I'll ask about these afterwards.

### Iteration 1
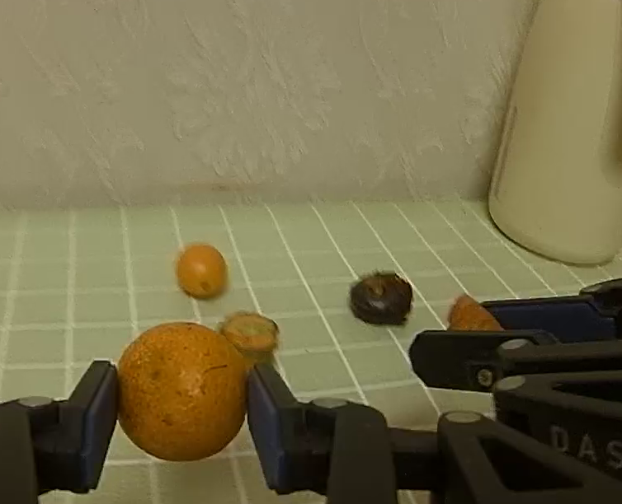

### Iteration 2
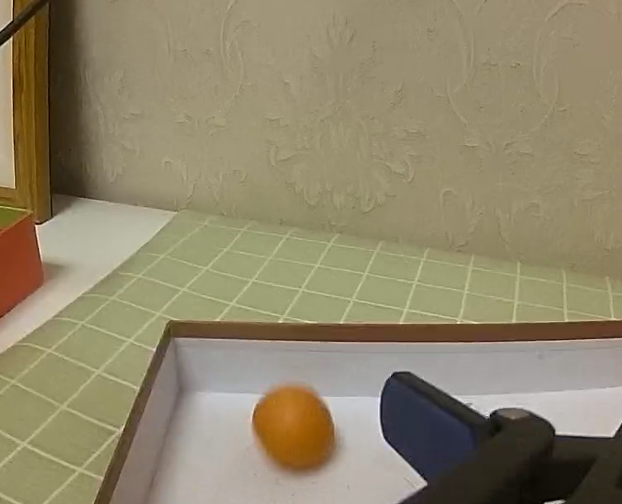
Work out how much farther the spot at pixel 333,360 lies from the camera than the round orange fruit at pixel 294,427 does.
4.5 centimetres

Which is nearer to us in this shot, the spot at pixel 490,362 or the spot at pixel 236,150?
the spot at pixel 490,362

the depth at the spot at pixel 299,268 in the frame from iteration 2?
46.0 centimetres

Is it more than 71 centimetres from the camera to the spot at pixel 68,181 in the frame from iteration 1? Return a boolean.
false

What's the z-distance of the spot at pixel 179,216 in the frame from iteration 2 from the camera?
54.0 centimetres

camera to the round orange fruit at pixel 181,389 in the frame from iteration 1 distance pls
13.9 centimetres

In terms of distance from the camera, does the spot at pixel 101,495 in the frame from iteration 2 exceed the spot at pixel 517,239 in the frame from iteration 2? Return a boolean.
false

